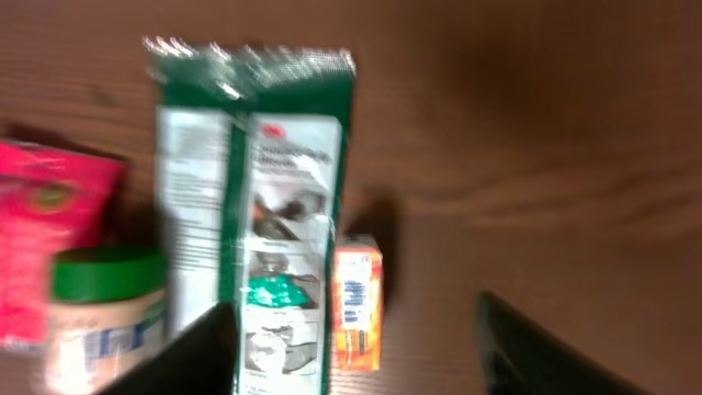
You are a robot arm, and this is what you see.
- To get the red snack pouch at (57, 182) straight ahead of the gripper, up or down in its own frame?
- down
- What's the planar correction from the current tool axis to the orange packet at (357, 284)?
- 0.5 centimetres to the right / 6.2 centimetres down
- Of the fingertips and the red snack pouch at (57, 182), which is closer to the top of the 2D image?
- the red snack pouch at (57, 182)
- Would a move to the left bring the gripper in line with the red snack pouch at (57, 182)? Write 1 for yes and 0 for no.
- 1
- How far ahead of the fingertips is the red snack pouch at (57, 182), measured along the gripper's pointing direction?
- 16.6 centimetres
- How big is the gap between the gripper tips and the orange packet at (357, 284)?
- 11.4 centimetres
